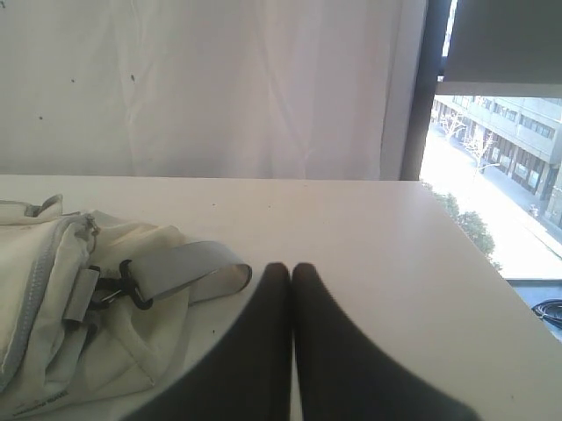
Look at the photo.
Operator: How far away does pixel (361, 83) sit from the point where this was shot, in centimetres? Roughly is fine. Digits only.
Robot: 77
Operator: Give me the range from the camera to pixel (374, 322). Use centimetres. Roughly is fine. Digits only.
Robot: 43
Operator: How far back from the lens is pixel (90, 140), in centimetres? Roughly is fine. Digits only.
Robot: 77
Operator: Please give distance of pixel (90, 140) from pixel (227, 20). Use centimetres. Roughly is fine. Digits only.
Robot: 32
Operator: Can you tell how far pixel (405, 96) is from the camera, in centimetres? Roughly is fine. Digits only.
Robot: 85
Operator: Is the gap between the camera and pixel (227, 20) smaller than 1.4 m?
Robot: Yes
